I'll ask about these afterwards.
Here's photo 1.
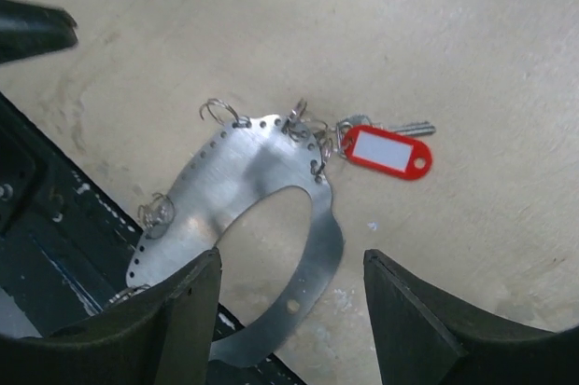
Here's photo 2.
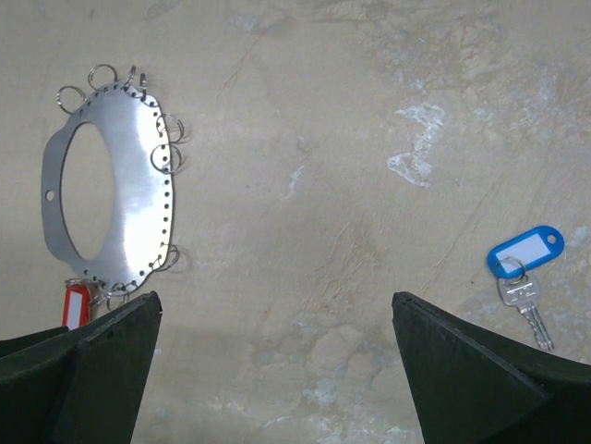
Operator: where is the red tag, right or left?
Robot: left
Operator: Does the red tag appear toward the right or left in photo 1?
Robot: right
